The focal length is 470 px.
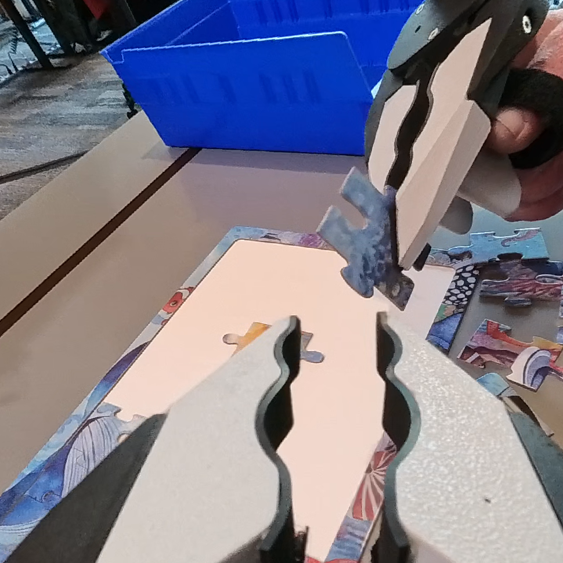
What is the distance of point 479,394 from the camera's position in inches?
3.61

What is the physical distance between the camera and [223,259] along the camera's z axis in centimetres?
39.5

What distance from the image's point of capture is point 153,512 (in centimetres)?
7.1

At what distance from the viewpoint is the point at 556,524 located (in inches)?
2.38

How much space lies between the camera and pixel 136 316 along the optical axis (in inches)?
14.79

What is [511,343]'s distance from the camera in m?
0.25

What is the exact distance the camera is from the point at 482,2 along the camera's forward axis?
8.21 inches

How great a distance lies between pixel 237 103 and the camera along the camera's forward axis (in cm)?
48.8

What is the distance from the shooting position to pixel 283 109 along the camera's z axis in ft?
1.52

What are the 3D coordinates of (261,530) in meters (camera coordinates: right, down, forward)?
(-0.003, 0.038, 0.066)
